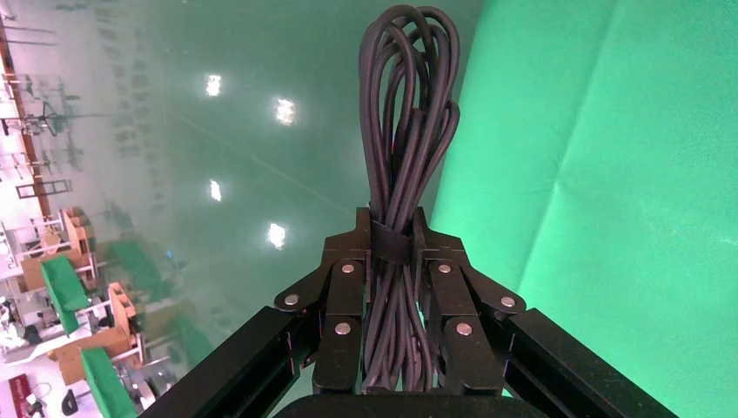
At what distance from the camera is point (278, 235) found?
64.7 cm

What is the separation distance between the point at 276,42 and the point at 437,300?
510 mm

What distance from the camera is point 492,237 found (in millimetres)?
389

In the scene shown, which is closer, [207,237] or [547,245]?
[547,245]

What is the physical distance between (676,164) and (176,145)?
2.801 ft

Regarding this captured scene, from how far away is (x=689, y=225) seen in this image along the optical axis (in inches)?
11.22

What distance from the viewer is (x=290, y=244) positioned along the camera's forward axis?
630 mm

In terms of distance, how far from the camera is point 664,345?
31.6 cm

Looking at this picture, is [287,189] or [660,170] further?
[287,189]

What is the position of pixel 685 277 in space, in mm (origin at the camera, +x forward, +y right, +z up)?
(295, 248, -50)

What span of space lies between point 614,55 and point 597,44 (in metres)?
0.015

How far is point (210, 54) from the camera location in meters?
0.635

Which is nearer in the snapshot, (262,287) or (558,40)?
(558,40)

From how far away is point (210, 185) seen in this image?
766mm

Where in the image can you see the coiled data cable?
(404,112)

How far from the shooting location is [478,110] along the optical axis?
1.192 ft

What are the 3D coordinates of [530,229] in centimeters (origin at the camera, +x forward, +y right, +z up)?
(36.2, 15.4, -1.5)

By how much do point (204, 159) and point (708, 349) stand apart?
2.559ft
